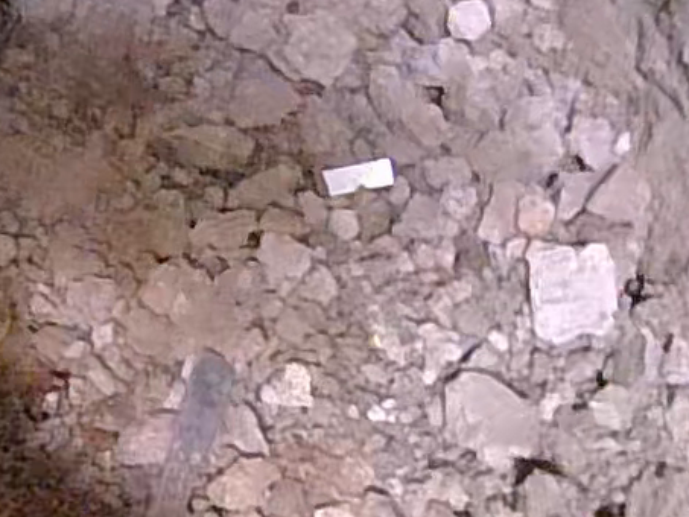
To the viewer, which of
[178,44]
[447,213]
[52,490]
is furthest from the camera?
[178,44]

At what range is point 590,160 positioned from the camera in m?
0.488

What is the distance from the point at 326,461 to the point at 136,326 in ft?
0.395

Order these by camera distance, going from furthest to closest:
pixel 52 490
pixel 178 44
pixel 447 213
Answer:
pixel 178 44 > pixel 447 213 > pixel 52 490

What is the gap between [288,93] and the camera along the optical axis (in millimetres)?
503

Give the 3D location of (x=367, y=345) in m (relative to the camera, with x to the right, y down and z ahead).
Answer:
(0.012, 0.044, 0.455)

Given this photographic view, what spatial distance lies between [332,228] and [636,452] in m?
0.191

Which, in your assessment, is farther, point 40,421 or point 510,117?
point 510,117

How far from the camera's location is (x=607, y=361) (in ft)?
1.479

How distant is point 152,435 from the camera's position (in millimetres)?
439

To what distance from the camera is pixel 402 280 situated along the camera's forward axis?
466mm

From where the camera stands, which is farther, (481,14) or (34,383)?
(481,14)

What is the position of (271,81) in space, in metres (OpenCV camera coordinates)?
(-0.042, -0.101, 0.508)

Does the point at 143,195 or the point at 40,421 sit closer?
the point at 40,421

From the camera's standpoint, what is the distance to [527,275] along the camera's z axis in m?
0.455

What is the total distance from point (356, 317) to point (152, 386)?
110mm

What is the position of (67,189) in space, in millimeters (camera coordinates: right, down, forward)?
(-153, -38, 493)

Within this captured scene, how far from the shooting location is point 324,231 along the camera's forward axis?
486mm

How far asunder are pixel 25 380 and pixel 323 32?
24.7 centimetres

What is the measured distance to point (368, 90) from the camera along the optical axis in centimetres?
49.8

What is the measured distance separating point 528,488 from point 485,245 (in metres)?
0.128

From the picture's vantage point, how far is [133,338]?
459 millimetres

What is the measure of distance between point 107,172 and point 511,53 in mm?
238
